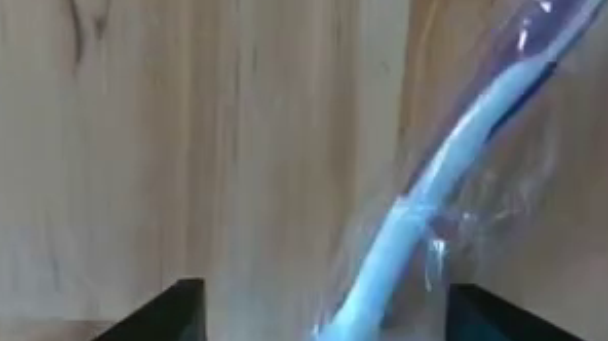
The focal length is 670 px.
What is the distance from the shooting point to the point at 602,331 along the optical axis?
11.7 centimetres

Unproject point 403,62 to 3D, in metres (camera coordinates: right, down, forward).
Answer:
(0.015, -0.016, 0.104)

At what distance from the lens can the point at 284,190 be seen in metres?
0.107

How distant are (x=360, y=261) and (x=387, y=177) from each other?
0.048ft

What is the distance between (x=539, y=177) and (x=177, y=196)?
5.8 cm

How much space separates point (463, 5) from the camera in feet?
0.336

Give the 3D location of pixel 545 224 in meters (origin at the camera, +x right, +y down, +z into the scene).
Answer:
(0.039, 0.009, 0.111)

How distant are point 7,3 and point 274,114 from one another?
0.140 feet

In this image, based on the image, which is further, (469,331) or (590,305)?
(590,305)

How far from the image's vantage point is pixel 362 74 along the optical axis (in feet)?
0.340

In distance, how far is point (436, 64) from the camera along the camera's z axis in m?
0.104

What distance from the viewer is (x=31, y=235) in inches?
4.13

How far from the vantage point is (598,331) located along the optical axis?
0.117 metres

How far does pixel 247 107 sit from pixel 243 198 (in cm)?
1.4

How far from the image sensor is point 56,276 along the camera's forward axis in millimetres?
107

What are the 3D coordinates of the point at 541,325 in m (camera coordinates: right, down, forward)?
(0.031, 0.020, 0.088)

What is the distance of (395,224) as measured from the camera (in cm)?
10.6

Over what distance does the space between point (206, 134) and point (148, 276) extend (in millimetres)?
26

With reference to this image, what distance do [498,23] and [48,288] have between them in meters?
0.083
